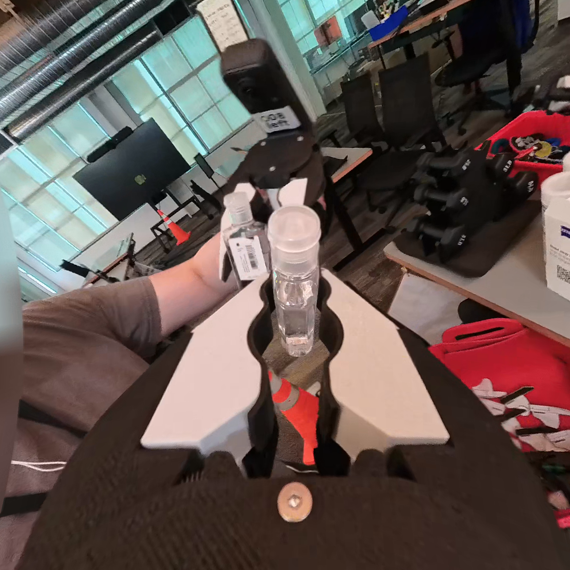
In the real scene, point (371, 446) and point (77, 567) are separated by 5.4 cm, point to point.
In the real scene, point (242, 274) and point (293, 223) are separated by 16.2 cm, point to point.
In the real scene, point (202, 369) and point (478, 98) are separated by 396.7 cm, point to point.
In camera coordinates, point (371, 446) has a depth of 6.3 cm.
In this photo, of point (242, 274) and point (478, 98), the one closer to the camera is point (242, 274).
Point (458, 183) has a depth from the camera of 76.6 cm.
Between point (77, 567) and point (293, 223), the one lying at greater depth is point (293, 223).
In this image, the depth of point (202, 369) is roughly 8.1 cm.
